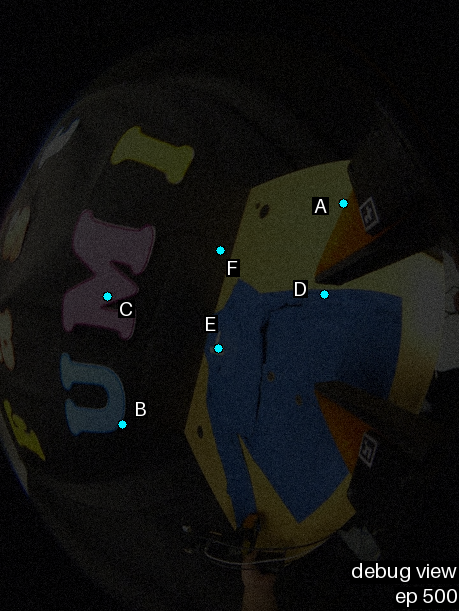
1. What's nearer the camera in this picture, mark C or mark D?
Mark D
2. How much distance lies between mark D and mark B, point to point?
854 millimeters
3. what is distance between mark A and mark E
612 millimeters
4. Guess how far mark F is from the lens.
738 millimeters
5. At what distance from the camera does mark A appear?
347 millimeters
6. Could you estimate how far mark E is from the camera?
690 millimeters
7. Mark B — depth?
586 millimeters
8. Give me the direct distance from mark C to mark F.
467 millimeters
